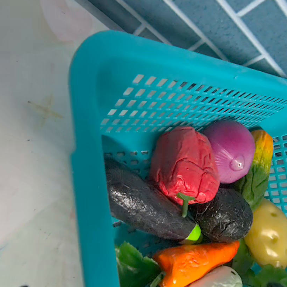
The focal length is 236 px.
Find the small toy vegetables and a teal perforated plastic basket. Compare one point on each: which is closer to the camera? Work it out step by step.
Small toy vegetables: at (184, 165), depth ≈ 21.4 cm
Teal perforated plastic basket: at (89, 146), depth ≈ 12.7 cm
Comparison: 12.7 < 21.4
Answer: teal perforated plastic basket
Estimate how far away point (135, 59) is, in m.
0.149
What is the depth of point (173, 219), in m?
0.213
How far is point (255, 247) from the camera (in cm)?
29.1
